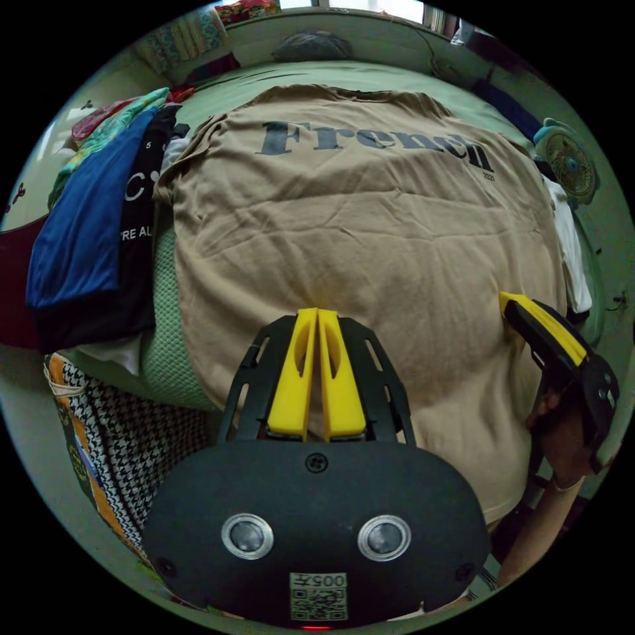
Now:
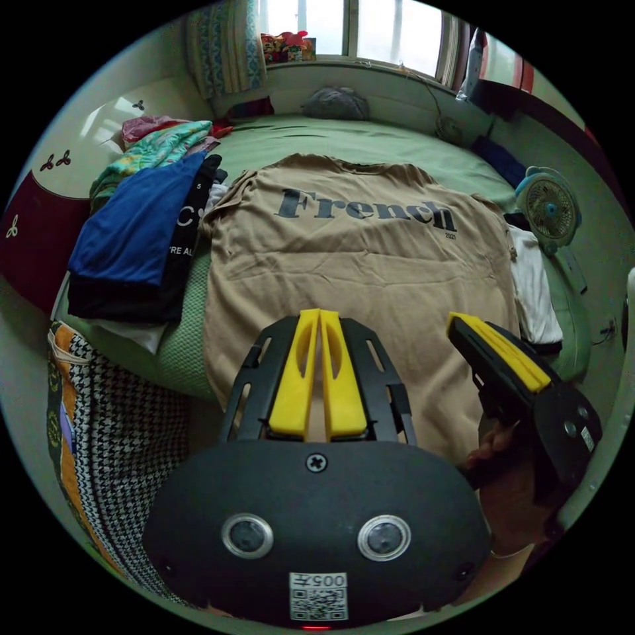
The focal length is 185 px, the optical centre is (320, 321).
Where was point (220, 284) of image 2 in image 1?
[193, 265]
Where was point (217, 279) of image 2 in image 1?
[187, 259]
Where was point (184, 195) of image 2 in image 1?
[130, 162]
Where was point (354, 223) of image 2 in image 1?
[373, 153]
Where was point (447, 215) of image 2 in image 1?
[481, 153]
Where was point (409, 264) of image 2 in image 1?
[454, 209]
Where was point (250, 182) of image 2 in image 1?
[218, 125]
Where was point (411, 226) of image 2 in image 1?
[446, 160]
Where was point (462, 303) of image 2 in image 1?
[515, 264]
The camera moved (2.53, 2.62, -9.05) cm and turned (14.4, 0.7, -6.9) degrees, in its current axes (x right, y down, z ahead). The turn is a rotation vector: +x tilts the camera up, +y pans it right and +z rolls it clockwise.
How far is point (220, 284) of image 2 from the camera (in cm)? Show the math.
Same point in image 1: (193, 265)
Lens distortion: too large to triangulate
Depth ≈ 27.2 cm
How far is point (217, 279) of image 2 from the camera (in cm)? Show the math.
Same point in image 1: (187, 259)
Lens distortion: too large to triangulate
Depth ≈ 27.4 cm
